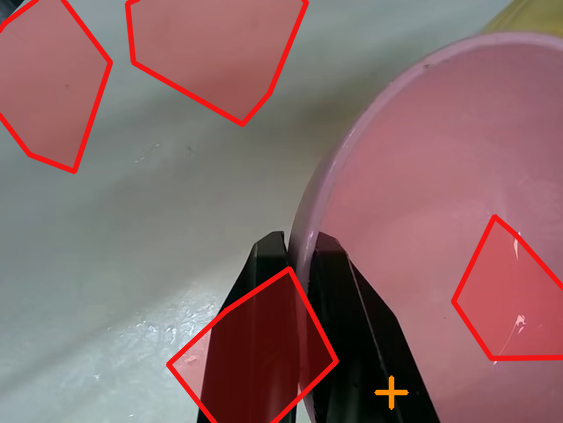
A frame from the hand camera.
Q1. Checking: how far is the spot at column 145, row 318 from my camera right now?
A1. 22.0 centimetres

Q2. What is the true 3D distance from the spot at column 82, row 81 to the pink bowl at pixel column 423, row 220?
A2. 23.2 centimetres

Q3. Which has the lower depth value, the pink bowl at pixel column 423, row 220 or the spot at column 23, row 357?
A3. the pink bowl at pixel column 423, row 220

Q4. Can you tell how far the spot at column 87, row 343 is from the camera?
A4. 20.9 centimetres

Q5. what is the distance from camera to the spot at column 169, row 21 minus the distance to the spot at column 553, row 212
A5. 10.9 centimetres

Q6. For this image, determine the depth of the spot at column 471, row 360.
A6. 14.5 centimetres

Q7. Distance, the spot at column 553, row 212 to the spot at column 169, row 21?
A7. 26.5 centimetres

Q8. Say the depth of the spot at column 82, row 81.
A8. 23.3 centimetres

